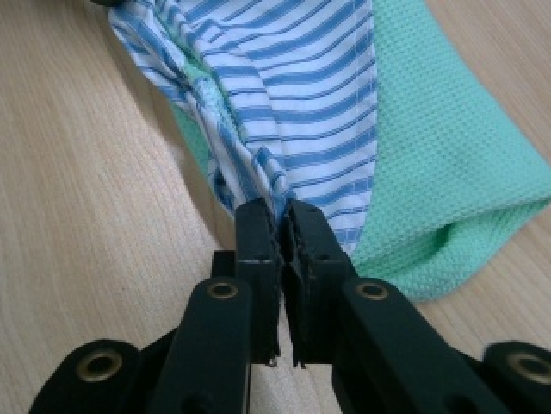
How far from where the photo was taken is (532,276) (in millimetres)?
155

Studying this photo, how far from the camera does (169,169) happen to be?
0.130 m

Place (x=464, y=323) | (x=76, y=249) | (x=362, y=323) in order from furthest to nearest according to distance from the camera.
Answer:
1. (x=464, y=323)
2. (x=76, y=249)
3. (x=362, y=323)

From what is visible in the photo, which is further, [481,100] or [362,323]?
[481,100]

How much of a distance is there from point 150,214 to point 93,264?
0.077 ft

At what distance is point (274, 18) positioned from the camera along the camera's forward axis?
15.4 cm

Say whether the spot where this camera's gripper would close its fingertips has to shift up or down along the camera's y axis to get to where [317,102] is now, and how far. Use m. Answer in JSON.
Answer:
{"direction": "up", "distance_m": 0.046}

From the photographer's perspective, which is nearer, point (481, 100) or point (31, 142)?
point (31, 142)

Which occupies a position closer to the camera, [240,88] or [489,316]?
[240,88]

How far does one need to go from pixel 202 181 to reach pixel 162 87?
34 millimetres

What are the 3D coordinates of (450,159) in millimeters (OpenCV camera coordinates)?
(65, -18, 146)

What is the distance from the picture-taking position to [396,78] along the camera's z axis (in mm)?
152

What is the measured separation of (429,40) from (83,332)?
0.166 meters

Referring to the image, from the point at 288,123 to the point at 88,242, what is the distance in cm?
7.9

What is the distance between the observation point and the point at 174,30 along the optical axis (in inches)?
5.00

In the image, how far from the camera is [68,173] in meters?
0.119

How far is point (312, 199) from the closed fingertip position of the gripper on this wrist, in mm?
20

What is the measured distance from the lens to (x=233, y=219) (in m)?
0.128

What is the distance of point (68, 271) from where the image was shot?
10.8 cm

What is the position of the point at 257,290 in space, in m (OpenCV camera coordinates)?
(-0.004, 0.017, 0.076)

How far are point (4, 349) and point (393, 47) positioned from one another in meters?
0.168

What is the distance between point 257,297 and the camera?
76 millimetres

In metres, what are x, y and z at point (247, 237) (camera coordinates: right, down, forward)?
(-0.006, 0.007, 0.082)

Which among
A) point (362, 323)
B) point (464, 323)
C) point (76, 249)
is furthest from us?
point (464, 323)

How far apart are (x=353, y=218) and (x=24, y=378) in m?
0.107

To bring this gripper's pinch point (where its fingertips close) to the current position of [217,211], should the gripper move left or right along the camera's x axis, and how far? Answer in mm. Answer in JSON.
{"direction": "left", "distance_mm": 19}

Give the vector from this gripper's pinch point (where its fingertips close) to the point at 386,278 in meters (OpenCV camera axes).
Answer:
(0.034, 0.015, 0.005)
